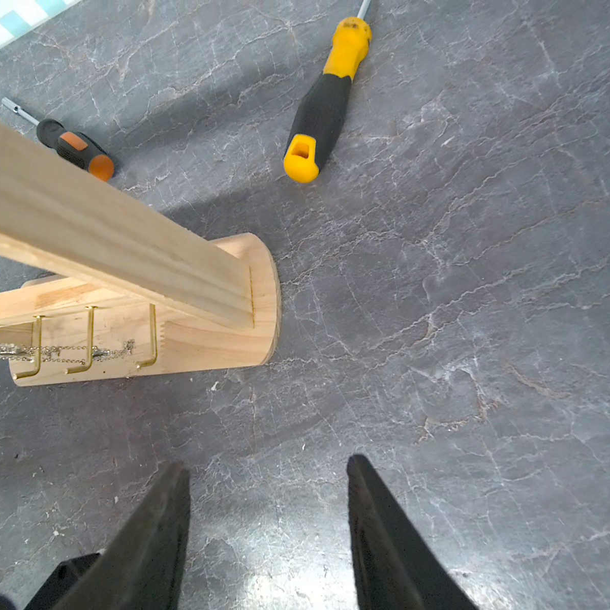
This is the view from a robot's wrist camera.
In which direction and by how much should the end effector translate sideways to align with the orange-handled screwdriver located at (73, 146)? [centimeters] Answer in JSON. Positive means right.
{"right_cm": -17.1}

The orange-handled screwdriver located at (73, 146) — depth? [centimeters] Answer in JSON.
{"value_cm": 30.0}

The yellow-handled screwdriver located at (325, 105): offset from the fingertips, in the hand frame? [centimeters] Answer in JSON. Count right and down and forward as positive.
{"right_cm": 3.9, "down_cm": -9.2, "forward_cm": 20.0}

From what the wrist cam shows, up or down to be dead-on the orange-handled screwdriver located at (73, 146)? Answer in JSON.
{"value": "up"}

